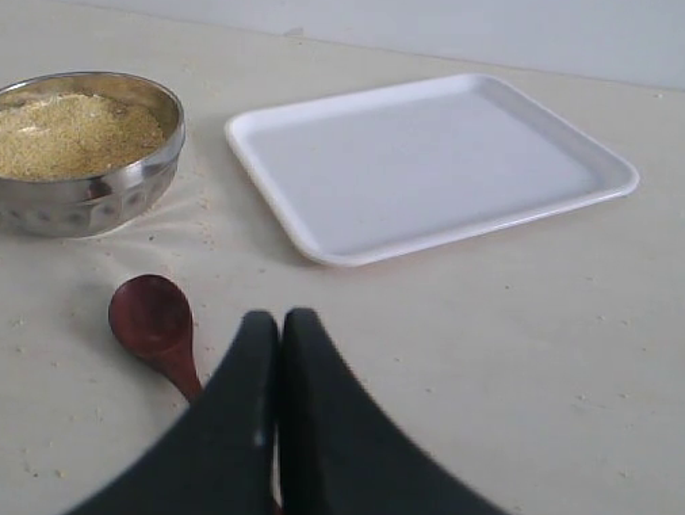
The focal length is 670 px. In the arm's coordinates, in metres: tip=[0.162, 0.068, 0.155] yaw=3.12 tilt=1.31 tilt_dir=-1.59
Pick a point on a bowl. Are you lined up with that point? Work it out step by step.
Bowl: at (91, 206)
Spot straight below the gripper: below the picture
Offset right in the picture ≈ -0.107 m
Offset up in the picture ≈ 0.218 m
Picture right, in the arm's axes = (cos(yaw), sin(yaw)) = (cos(3.12), sin(3.12)) = (-1.000, 0.022)
Picture up, in the arm's axes = (-sin(yaw), cos(yaw)) = (-0.022, -1.000)
Move = offset right * picture right + offset up * picture up = -0.107 * (-1.000, 0.022) + 0.218 * (-0.022, -1.000) = (0.102, -0.220) m
New position = tip + move = (0.162, 0.068) + (0.102, -0.220) = (0.264, -0.152) m
Length of the move = sqrt(0.102^2 + (-0.220)^2) = 0.242 m
Lined up (within 0.02 m)? 0.242 >= 0.02, so no
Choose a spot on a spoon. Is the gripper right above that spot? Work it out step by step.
Spoon: at (150, 323)
Spot straight below the gripper: below the picture
Offset right in the picture ≈ -0.071 m
Offset up in the picture ≈ 0.167 m
Picture right, in the arm's axes = (cos(yaw), sin(yaw)) = (cos(3.12), sin(3.12)) = (-1.000, 0.022)
Picture up, in the arm's axes = (-sin(yaw), cos(yaw)) = (-0.022, -1.000)
Move = offset right * picture right + offset up * picture up = -0.071 * (-1.000, 0.022) + 0.167 * (-0.022, -1.000) = (0.067, -0.169) m
New position = tip + move = (0.162, 0.068) + (0.067, -0.169) = (0.229, -0.101) m
Length of the move = sqrt(0.067^2 + (-0.169)^2) = 0.182 m
Lined up (within 0.02 m)? 0.182 >= 0.02, so no
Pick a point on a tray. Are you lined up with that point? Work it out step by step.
Tray: at (379, 174)
Spot straight below the gripper: below the picture
Offset right in the picture ≈ 0.071 m
Offset up in the picture ≈ 0.318 m
Picture right, in the arm's axes = (cos(yaw), sin(yaw)) = (cos(3.12), sin(3.12)) = (-1.000, 0.022)
Picture up, in the arm's axes = (-sin(yaw), cos(yaw)) = (-0.022, -1.000)
Move = offset right * picture right + offset up * picture up = 0.071 * (-1.000, 0.022) + 0.318 * (-0.022, -1.000) = (-0.078, -0.316) m
New position = tip + move = (0.162, 0.068) + (-0.078, -0.316) = (0.084, -0.248) m
Length of the move = sqrt((-0.078)^2 + (-0.316)^2) = 0.325 m
Lined up (within 0.02 m)? 0.325 >= 0.02, so no
